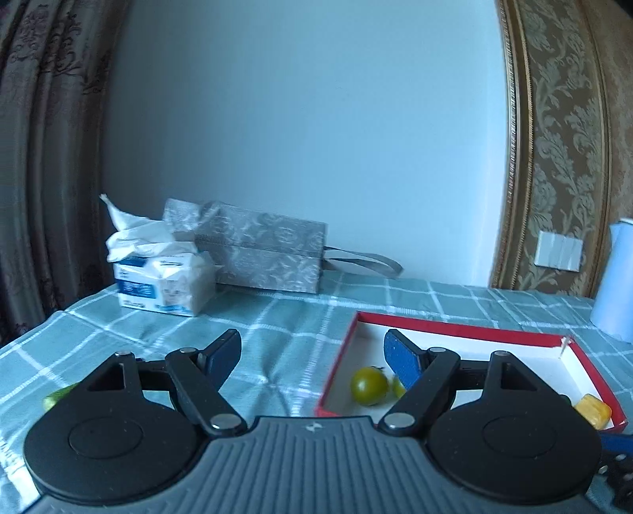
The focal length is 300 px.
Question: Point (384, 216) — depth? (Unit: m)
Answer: 0.725 m

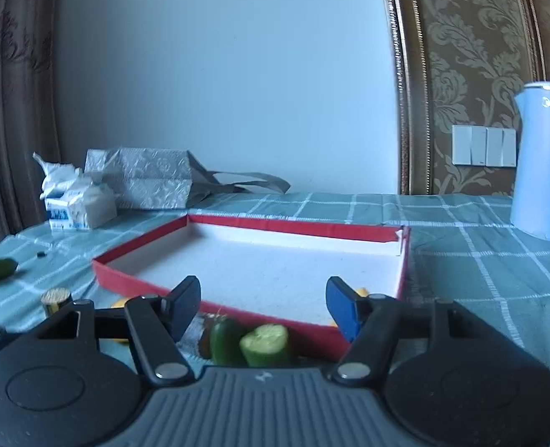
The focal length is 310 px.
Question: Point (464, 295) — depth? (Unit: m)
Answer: 0.256 m

